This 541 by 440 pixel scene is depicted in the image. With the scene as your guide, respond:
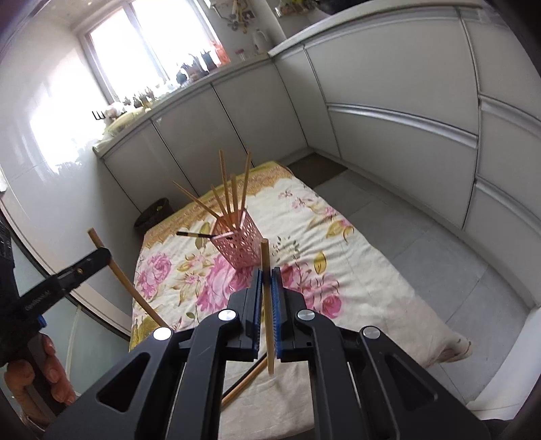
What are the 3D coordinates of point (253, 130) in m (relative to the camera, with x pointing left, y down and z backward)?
(0.083, -0.574, -1.183)

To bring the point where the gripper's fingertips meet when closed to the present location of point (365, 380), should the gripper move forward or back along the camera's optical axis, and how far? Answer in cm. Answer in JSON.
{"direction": "back", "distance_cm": 8.4}

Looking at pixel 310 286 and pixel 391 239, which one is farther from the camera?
pixel 391 239

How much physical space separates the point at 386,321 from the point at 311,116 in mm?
1108

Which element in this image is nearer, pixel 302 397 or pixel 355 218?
pixel 302 397

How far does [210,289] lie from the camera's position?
0.42 m

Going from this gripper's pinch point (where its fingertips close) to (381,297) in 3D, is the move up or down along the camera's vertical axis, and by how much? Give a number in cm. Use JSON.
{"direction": "down", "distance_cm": 7.2}

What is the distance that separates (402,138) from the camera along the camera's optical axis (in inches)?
21.66

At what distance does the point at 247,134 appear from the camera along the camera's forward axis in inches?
46.71

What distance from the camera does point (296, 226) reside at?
464 millimetres

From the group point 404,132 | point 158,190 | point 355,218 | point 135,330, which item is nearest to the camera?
point 135,330

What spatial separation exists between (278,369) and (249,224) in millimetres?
268

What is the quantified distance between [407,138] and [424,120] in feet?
0.37

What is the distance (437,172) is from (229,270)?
0.67 meters

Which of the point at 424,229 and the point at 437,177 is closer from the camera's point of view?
the point at 437,177

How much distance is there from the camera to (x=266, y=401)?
8.38 inches

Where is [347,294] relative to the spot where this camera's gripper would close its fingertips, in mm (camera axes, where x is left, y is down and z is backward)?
(-123, 73, -166)

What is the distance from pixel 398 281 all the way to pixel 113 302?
2.957ft

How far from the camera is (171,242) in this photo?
2.052 ft

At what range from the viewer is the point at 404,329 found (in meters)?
0.21

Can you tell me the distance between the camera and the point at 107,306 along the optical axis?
0.47 m

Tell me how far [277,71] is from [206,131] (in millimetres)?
572

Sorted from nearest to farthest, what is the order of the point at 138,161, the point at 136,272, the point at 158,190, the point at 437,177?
the point at 437,177 → the point at 136,272 → the point at 138,161 → the point at 158,190

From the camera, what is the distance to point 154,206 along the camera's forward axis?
115.0 cm

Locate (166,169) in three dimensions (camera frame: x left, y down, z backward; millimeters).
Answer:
(606, -331, -1126)

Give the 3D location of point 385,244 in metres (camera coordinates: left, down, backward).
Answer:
(-0.432, 0.074, -0.669)

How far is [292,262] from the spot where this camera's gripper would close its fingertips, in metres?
0.27
